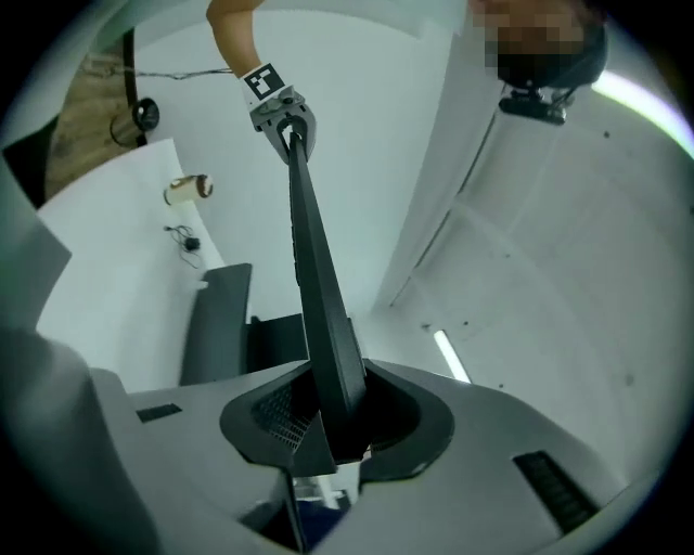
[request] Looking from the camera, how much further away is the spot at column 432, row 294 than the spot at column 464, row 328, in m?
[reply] Approximately 0.61 meters
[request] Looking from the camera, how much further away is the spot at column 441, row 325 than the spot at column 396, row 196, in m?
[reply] Approximately 0.91 meters
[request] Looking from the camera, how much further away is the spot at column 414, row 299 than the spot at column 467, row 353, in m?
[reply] Approximately 1.21 meters
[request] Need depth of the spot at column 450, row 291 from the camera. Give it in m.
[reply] Approximately 2.49 meters
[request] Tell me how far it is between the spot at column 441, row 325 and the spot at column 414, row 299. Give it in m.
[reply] Approximately 0.90 meters
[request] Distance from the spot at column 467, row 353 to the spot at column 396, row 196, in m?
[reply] Approximately 2.58 meters
